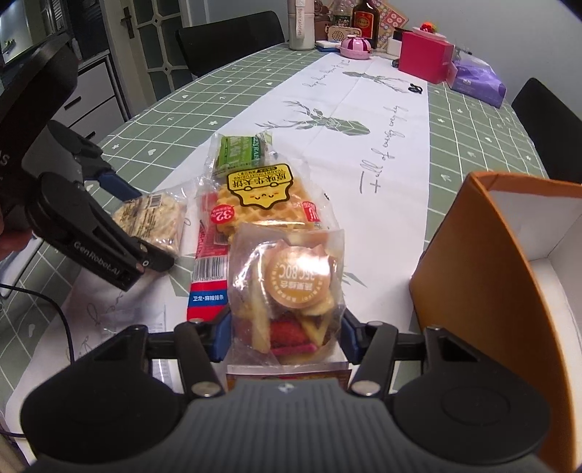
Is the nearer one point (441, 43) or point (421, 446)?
point (421, 446)

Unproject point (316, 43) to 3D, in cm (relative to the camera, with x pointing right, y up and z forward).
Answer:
(9.2, 64.9, 69.5)

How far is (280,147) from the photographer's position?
0.328 m

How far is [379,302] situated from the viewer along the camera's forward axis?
20.1 cm

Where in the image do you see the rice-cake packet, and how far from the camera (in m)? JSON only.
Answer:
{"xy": [153, 222], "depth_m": 0.212}

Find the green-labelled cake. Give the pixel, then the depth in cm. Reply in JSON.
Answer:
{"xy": [240, 153], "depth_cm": 27.3}

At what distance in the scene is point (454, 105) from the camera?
0.448 meters

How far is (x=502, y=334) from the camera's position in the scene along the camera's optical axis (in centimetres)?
9.4

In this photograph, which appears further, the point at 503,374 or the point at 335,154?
the point at 335,154

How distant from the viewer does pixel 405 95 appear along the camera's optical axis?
45.6 centimetres

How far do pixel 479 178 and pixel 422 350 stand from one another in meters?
0.100

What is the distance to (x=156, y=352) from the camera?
3.17 inches

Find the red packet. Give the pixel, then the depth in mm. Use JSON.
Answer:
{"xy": [207, 287], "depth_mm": 204}

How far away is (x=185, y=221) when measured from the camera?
25.8cm

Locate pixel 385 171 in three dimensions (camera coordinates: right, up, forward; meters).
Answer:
(0.115, 0.088, 0.298)

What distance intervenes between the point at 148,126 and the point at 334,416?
1.639 feet

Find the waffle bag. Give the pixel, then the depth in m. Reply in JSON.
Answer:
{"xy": [261, 207], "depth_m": 0.214}

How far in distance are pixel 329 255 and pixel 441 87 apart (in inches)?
26.13

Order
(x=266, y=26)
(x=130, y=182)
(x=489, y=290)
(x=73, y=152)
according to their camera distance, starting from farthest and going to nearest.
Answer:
(x=266, y=26), (x=130, y=182), (x=73, y=152), (x=489, y=290)

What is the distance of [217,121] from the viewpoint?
386 mm

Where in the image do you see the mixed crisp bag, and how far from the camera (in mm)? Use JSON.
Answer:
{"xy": [291, 291], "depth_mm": 119}

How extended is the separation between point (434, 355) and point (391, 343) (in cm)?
1.6

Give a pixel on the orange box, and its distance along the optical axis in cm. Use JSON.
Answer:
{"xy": [484, 277], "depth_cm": 11.2}
